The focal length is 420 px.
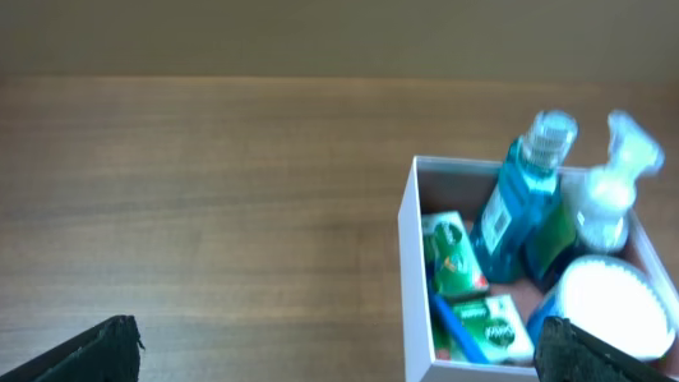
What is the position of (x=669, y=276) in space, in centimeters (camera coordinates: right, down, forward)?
(34.2, 8.9, 42.4)

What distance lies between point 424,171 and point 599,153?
0.31 metres

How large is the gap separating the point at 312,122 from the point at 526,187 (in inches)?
12.30

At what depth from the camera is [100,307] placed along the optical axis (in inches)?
14.70

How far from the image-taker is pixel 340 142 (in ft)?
1.75

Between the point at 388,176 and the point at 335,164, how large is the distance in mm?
67

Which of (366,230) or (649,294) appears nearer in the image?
(649,294)

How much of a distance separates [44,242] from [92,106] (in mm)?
221

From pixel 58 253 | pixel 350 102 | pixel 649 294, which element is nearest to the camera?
pixel 649 294

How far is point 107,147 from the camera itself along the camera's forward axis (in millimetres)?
507

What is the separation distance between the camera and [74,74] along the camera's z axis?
60.2cm

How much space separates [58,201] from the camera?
17.72 inches

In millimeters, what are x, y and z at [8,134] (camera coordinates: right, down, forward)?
(-415, -70, 514)

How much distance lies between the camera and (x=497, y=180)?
0.40 meters

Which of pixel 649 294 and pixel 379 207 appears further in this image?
pixel 379 207

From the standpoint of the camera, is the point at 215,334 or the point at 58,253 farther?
the point at 58,253

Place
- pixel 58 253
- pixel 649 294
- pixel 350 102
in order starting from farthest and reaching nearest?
pixel 350 102 → pixel 58 253 → pixel 649 294

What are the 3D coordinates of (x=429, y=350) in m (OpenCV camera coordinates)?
(0.059, 0.105, 0.271)

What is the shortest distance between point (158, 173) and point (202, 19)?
220 mm

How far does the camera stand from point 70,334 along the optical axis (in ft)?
1.17

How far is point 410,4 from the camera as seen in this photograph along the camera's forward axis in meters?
0.55

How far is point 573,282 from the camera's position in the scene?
31.8 centimetres

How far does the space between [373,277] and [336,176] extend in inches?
5.45
